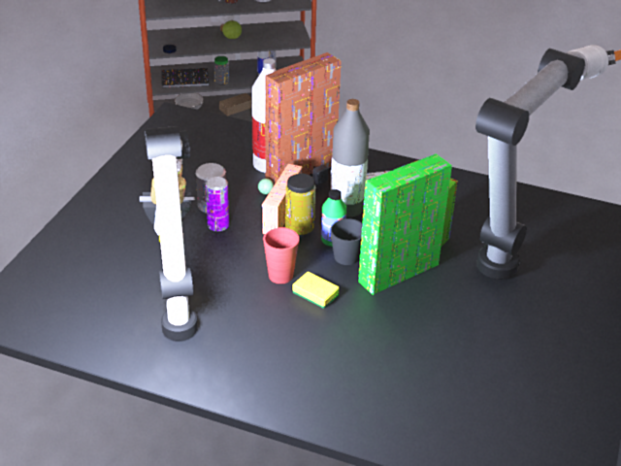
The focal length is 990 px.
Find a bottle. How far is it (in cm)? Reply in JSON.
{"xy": [350, 158], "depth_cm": 239.4}
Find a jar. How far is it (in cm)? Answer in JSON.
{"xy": [300, 203], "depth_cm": 237.5}
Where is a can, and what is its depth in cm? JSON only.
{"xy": [217, 203], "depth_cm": 238.8}
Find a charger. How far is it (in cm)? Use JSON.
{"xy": [320, 174], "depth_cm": 259.0}
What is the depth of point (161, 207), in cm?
198.2
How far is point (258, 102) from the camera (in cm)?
252.4
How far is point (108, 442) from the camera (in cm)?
284.2
